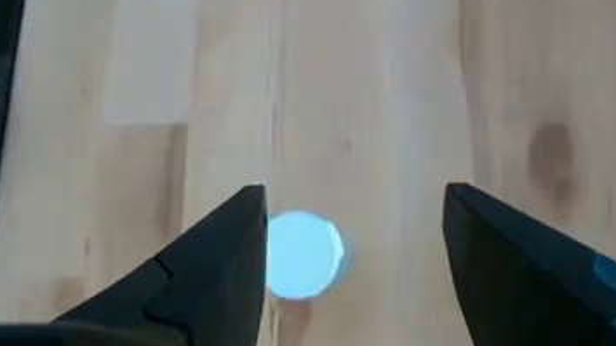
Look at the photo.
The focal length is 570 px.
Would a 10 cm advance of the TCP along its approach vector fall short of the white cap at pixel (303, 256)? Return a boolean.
False
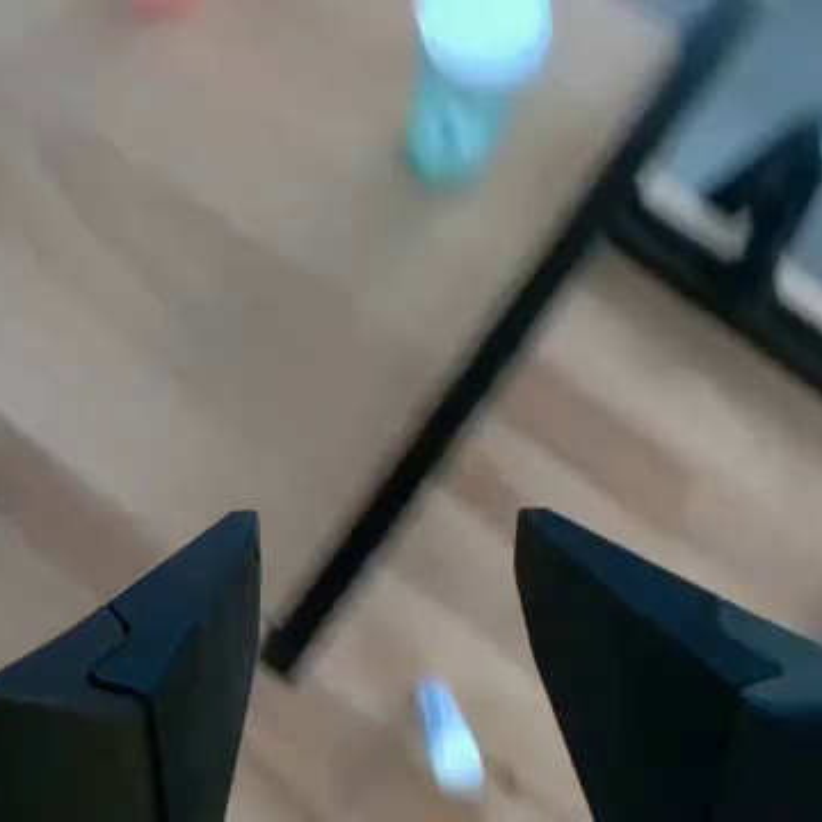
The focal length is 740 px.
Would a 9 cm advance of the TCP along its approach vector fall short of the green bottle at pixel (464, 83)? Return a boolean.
False
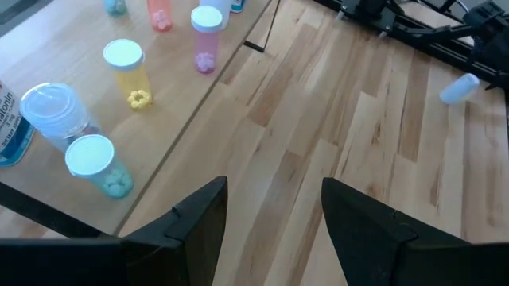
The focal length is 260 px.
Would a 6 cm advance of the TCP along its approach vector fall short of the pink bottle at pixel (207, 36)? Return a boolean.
True
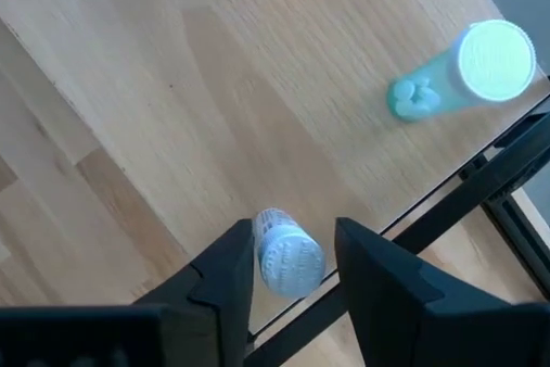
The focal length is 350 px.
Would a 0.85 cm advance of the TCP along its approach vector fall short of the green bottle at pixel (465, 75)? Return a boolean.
True
